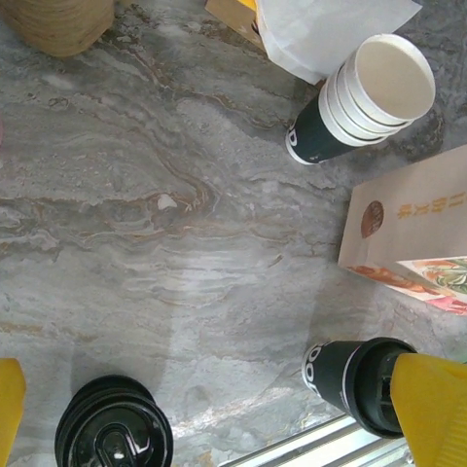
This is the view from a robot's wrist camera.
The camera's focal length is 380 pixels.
Judging by the camera image, is 'the gripper is not to the right of the lid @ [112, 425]' true or false?
false

Which way should the camera pan to push the bag @ [425, 228] out of the frame as quickly as possible: left or right?
left

Which side of the lid would you tap to send it away from the middle of the picture, left or right?
right

Suppose the bag @ [425, 228] gets bumped leftward in the photo. Does that move it toward the centre?
yes

